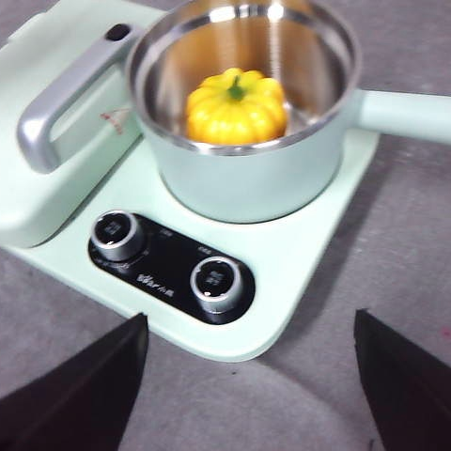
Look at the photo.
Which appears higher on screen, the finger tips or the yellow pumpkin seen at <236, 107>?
The yellow pumpkin seen at <236, 107>.
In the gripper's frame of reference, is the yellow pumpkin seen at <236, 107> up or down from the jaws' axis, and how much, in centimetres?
Up: 3.9 centimetres.
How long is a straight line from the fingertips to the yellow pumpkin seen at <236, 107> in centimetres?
22.3 centimetres.
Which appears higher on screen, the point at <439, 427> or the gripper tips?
The gripper tips.
